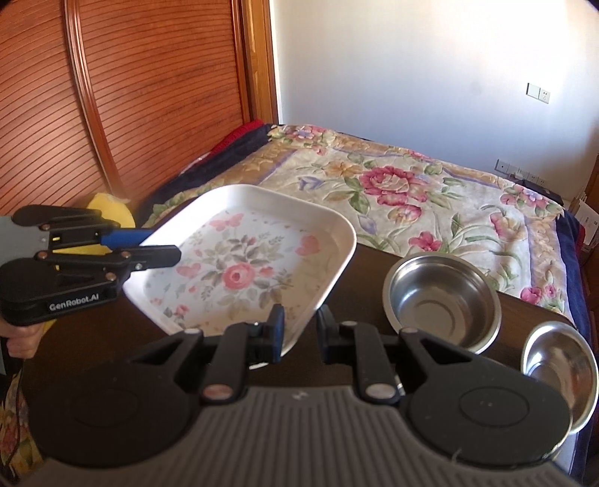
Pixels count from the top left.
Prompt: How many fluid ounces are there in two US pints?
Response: There are 32 US fluid ounces in two US pints.

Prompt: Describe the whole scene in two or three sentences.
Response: The view is of a bedroom, with a dark table in front of a bed covered in floral fabric. A white tray with a pink flower pattern is tilted up over the table, with two shiny metal bowls to its right and black grippers in the foreground. Behind are reddish-brown slatted wooden panels on the left and a pale wall with outlets or switches on the right.

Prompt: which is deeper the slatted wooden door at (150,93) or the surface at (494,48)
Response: The surface at (494,48).

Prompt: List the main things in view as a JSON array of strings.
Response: ["white floral tray", "two metal bowls", "dark table", "bed with floral cover", "slatted wooden panels", "pale wall", "wall outlets or switches", "black grippers", "part of a hand"]

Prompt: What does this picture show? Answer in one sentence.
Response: A gripper is holding up a white floral tray over a dark table with metal bowls on it, next to a bed.

